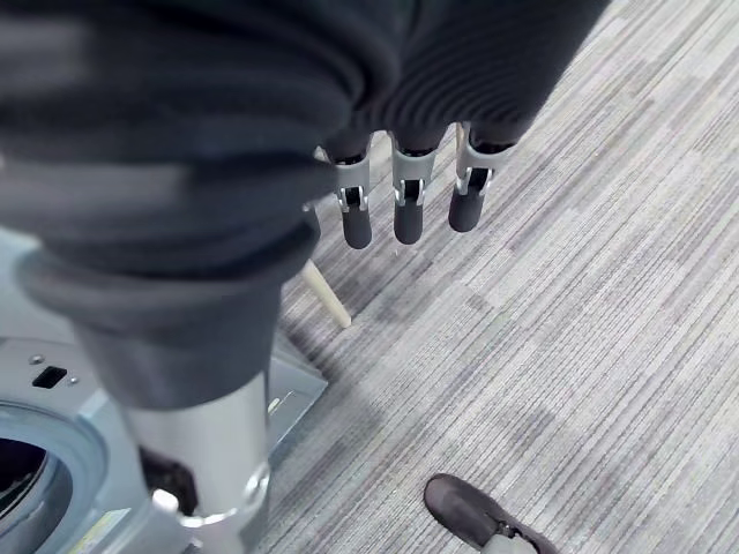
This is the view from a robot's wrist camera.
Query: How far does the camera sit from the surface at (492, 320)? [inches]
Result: about 24.6 in
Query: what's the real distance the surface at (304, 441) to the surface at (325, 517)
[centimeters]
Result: about 11.8 cm
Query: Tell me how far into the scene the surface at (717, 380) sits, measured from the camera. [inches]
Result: about 20.6 in
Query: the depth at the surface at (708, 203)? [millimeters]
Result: about 619 mm
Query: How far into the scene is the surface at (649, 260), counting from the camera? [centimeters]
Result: about 60.6 cm
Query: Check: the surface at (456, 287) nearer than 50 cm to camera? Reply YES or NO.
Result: NO
